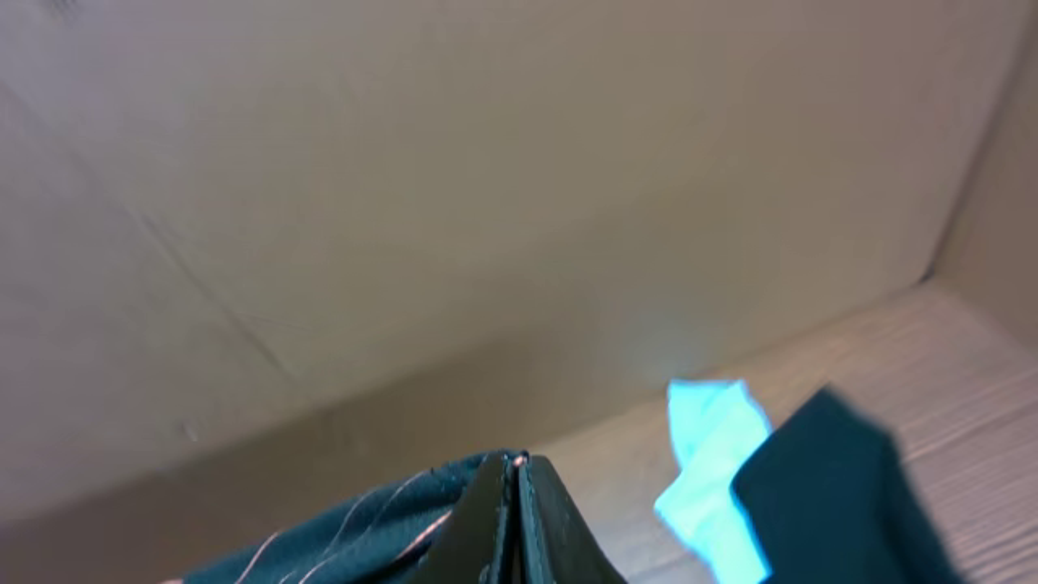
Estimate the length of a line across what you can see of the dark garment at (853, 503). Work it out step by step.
Real span ≈ 14.7 cm
Opposite edges: (764, 547), (905, 478)
Span in the image = √((905 - 764)² + (547 - 478)²) = 157 px
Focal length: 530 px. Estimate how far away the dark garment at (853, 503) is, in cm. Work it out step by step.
Depth = focal length · real span / span in the image = 530 · 14.7 / 157 = 49.6 cm
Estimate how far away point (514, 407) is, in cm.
55.3
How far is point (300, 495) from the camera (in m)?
0.541
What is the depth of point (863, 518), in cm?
46.1
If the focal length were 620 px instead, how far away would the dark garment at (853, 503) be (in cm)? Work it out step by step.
Depth = focal length · real span / span in the image = 620 · 14.7 / 157 = 58.1 cm
